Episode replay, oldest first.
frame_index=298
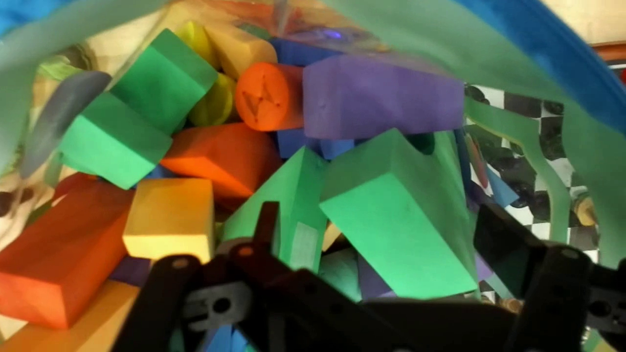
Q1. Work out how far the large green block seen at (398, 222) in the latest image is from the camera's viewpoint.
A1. about 151 millimeters

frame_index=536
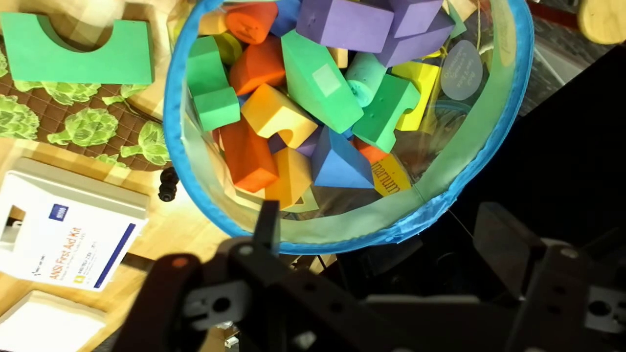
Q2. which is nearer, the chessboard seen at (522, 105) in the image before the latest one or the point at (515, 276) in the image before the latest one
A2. the point at (515, 276) in the image before the latest one

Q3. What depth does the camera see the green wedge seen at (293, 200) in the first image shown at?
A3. about 198 millimeters

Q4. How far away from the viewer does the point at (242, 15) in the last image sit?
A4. about 322 millimeters

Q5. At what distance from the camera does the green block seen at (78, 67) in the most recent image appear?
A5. about 474 millimeters

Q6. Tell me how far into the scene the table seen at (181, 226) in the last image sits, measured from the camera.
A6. about 744 millimeters

